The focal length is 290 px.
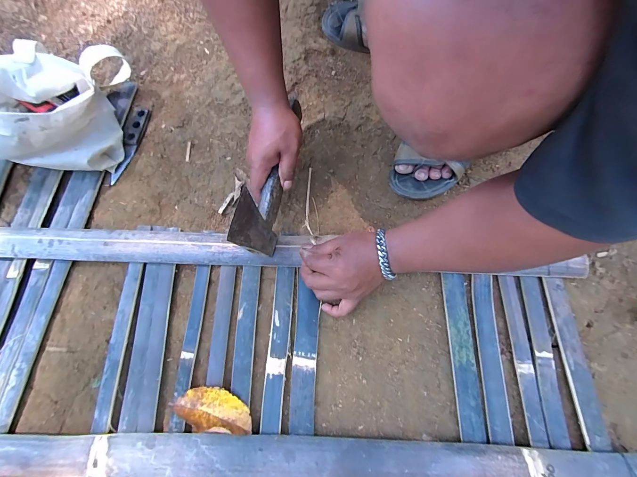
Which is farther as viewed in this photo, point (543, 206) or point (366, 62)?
point (366, 62)

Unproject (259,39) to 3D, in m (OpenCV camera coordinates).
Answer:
(-0.066, -0.225, 0.324)

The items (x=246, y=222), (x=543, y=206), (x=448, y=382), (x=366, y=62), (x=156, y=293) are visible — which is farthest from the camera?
(x=366, y=62)

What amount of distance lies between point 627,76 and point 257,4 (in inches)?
12.75

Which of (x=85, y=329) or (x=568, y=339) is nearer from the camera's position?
(x=568, y=339)

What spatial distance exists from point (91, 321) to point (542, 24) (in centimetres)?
59.5

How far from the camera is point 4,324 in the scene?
0.437 meters

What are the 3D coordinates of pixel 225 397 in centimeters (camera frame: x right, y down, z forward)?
(-12.5, 21.4, 38.7)

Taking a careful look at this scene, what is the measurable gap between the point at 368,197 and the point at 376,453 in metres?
0.364

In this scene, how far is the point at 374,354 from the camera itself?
16.48 inches

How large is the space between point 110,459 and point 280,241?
1.149 ft

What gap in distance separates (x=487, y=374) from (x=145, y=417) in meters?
0.474

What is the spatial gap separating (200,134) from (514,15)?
1.687ft

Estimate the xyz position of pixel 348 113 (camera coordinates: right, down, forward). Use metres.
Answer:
(0.056, -0.231, 0.530)

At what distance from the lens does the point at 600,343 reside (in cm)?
41.3

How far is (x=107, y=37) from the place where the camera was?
595 mm

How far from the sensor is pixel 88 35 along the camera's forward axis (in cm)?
59.9

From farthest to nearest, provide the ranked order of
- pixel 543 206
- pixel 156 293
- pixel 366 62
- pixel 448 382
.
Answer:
pixel 366 62
pixel 156 293
pixel 448 382
pixel 543 206

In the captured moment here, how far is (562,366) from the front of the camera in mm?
396

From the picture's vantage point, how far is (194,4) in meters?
0.609

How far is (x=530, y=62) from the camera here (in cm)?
12.9

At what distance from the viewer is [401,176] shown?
480mm

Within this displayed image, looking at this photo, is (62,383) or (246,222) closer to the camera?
(246,222)
